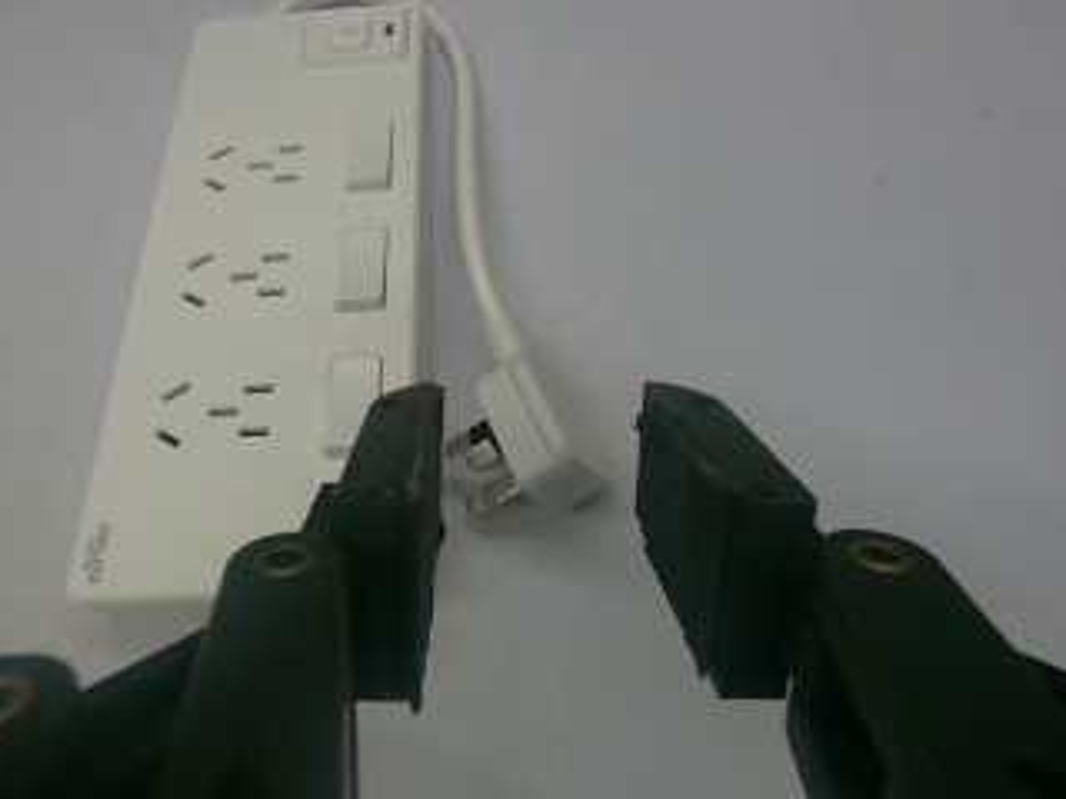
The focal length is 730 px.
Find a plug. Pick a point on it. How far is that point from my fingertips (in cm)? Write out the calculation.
Where the fingertips would meet: pixel (535, 440), depth ~ 11.2 cm
Plug: pixel (531, 441), depth ~ 17.3 cm
Ahead = object depth - fingertip depth = 17.3 - 11.2 = 6.1 cm
Right of the fingertips ~ 0.4 cm
Down from the fingertips ~ 0.4 cm
Distance = sqrt(ahead**2 + right**2 + down**2) = sqrt(6.1**2 + 0.4**2 + 0.4**2) = 6.1 cm
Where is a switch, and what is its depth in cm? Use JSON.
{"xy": [354, 384], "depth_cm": 19.2}
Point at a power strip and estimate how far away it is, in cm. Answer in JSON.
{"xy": [281, 301], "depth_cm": 20.8}
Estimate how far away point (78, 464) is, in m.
0.217
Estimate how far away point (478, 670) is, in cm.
18.2
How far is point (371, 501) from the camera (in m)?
0.075
